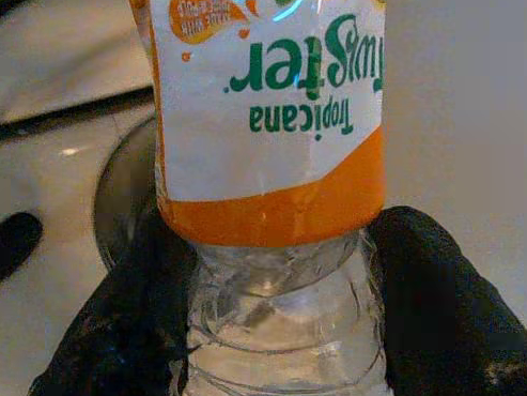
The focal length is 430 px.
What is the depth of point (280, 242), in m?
0.068
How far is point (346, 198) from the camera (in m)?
0.069
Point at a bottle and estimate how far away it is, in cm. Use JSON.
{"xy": [261, 30], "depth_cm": 6.0}
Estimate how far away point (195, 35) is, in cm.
6.1
